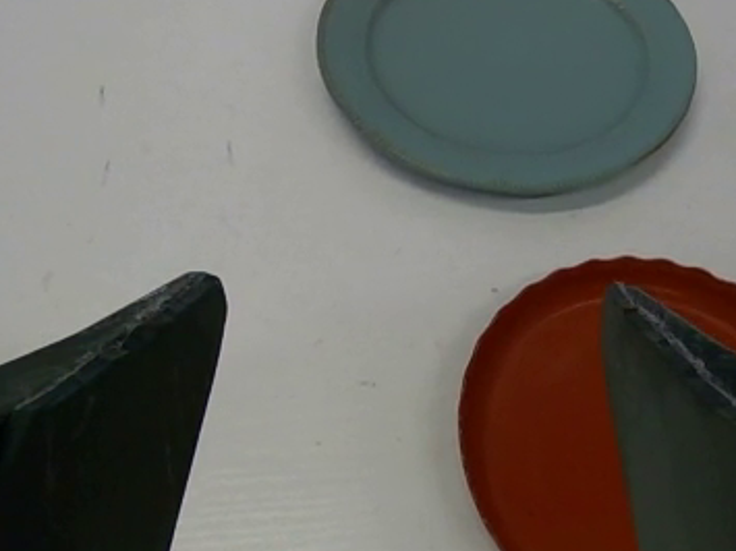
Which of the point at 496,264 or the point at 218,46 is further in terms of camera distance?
the point at 218,46

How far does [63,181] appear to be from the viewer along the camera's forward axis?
430 millimetres

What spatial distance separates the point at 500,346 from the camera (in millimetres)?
369

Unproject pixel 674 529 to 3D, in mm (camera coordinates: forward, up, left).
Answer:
(103, -32, -39)

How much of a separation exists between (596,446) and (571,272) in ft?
0.264

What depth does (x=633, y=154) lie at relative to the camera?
0.414 m

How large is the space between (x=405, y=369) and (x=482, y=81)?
179 millimetres

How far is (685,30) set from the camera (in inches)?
18.20

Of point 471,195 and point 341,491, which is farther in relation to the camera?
point 471,195

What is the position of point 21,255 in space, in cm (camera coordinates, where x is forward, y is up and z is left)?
(40.7, 1.0, 16.6)

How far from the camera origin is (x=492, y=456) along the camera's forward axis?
0.348 metres

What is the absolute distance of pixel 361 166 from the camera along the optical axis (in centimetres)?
43.3

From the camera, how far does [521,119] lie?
0.439 meters

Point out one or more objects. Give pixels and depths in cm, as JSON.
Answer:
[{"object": "scalloped red-orange plate", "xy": [552, 429], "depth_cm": 35.3}, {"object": "pale grey-green plate", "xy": [504, 52], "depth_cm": 46.6}]

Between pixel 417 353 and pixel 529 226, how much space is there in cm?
9.2

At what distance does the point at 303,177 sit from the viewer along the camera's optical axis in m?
0.430

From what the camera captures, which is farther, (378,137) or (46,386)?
(378,137)

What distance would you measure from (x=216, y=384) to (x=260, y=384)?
0.019 m
